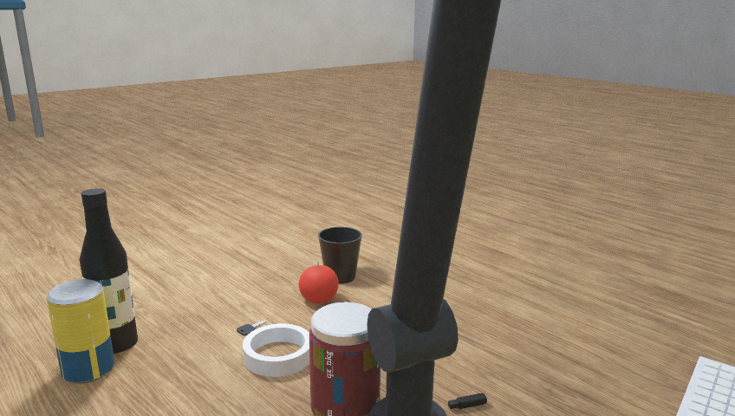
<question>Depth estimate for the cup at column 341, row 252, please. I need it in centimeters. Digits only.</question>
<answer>102.6</answer>
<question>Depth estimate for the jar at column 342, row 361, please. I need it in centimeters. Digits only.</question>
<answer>66.5</answer>
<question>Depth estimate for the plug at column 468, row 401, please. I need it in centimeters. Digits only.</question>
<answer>73.4</answer>
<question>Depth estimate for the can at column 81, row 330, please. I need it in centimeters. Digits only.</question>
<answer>75.1</answer>
